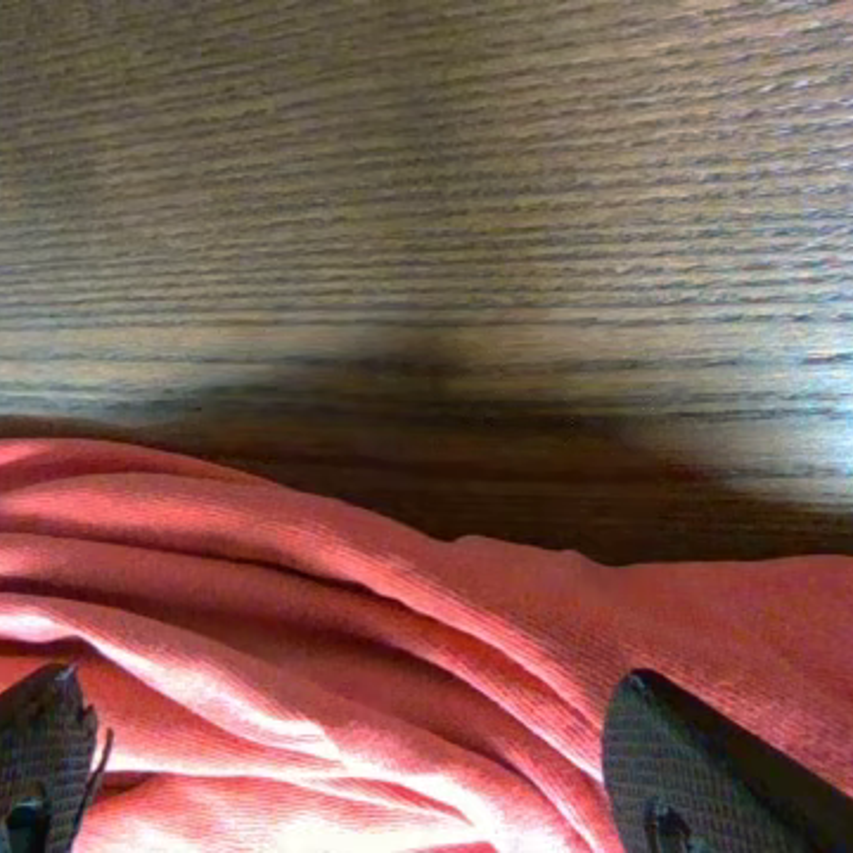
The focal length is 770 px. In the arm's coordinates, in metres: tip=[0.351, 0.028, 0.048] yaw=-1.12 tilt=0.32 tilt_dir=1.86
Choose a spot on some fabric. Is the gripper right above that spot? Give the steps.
Fabric: at (349, 674)
Spot straight below the gripper: (411, 566)
Error right in the image ~ -0.010 m
Error up in the image ~ -0.022 m
Image right, in the arm's axes = (cos(yaw), sin(yaw)) = (cos(-1.12), sin(-1.12)) = (0.436, -0.900)
Image up, in the arm's axes = (-sin(yaw), cos(yaw)) = (0.900, 0.436)
Move = error right * image right + error up * image up = -0.010 * (0.436, -0.900) + (-0.022) * (0.900, 0.436) = (-0.024, -0.001) m
Target = tip + move = (0.351, 0.028) + (-0.024, -0.001) = (0.327, 0.027) m
Length of the move = sqrt((-0.024)**2 + (-0.001)**2) = 0.024 m
Lined up (within 0.02 m)? 0.024 >= 0.02, so no
